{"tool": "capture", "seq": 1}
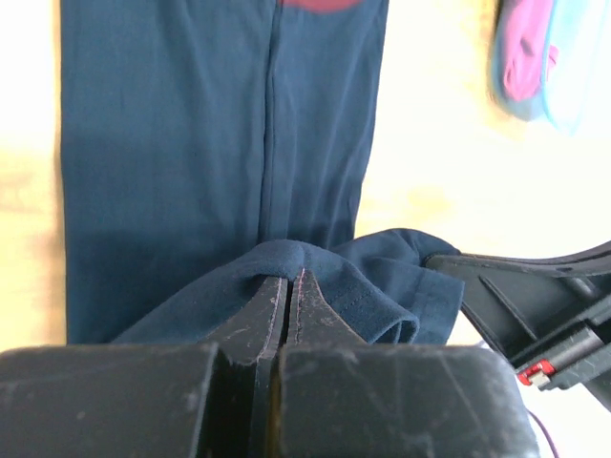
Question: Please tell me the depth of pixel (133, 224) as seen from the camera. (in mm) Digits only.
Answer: 211

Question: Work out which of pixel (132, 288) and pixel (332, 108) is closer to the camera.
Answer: pixel (132, 288)

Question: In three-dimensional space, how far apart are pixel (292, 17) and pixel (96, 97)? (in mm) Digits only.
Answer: 147

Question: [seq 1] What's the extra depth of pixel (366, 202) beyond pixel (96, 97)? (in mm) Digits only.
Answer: 174

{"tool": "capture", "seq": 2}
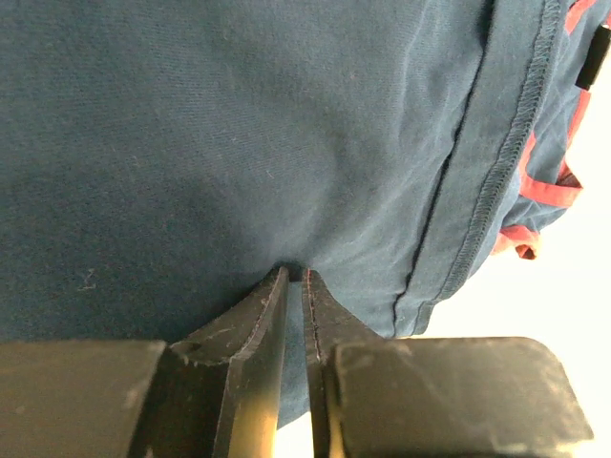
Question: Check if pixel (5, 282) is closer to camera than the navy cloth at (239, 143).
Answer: yes

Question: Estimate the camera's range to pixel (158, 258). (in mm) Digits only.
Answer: 100

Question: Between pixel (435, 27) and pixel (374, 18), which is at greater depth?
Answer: pixel (435, 27)

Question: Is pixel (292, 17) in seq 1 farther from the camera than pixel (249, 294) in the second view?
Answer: yes

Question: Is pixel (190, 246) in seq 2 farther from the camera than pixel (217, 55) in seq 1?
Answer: no

